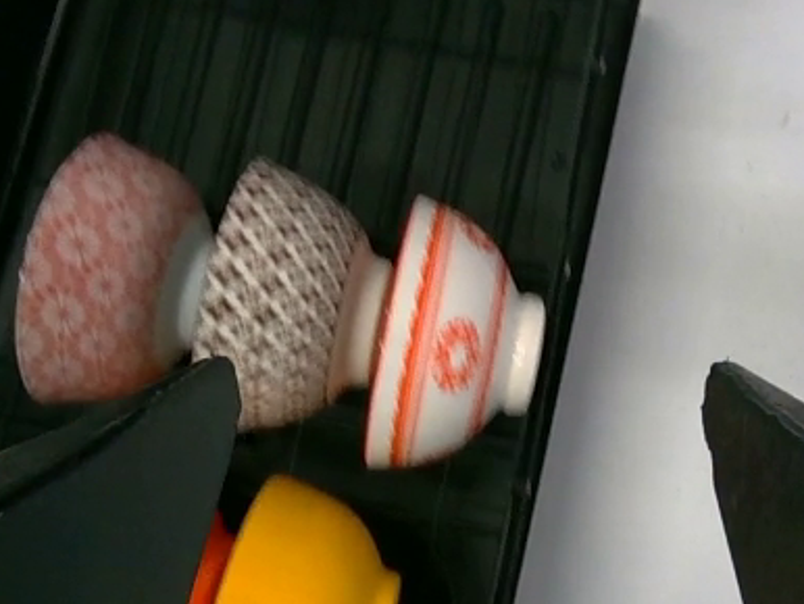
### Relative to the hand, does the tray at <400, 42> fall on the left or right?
left

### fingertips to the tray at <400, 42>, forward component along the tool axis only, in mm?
295

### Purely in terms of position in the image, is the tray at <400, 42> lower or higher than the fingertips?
higher

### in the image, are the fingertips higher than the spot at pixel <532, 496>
yes

